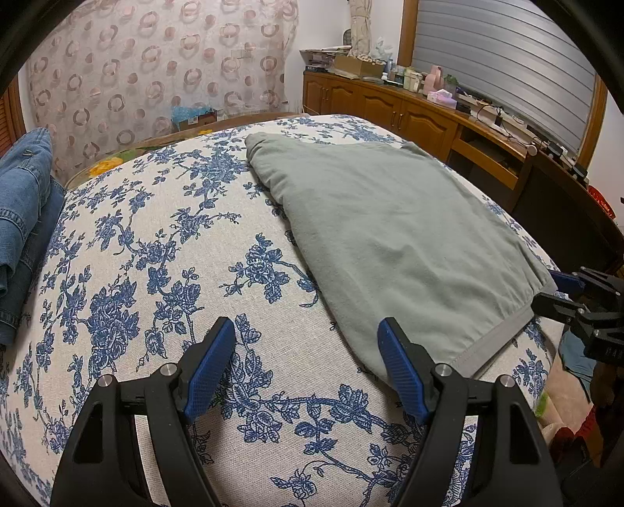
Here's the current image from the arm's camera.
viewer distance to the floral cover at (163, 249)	148 mm
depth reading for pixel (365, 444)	82 mm
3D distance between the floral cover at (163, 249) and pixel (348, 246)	125 mm
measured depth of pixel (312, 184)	176 mm
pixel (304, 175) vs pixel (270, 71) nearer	pixel (304, 175)
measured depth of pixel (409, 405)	69 mm
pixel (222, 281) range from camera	134 mm
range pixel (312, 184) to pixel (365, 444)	169 mm
